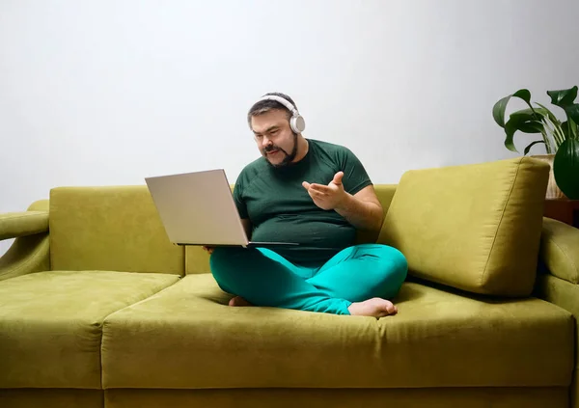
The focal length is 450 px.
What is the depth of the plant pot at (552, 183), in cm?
160.1
